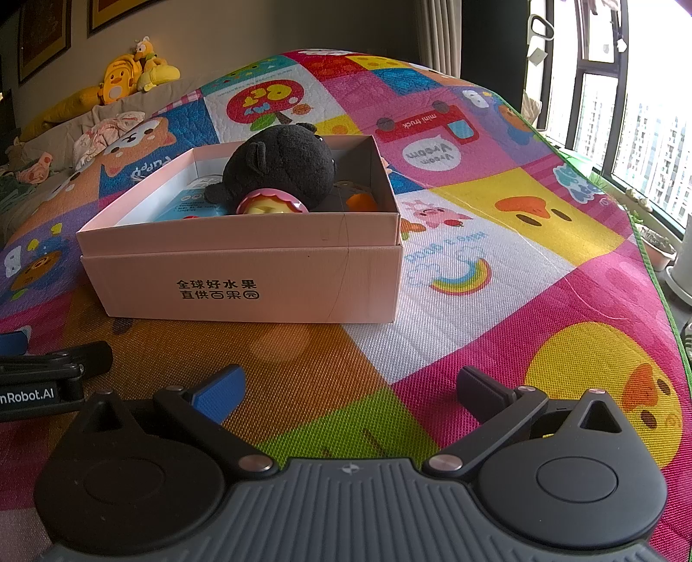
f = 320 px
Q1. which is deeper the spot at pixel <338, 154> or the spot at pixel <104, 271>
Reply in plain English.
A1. The spot at pixel <338, 154> is the farther one.

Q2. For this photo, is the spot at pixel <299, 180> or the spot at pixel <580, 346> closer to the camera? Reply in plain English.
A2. That's the spot at pixel <580, 346>.

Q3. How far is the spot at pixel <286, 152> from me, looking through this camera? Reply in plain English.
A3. Maybe 193 millimetres.

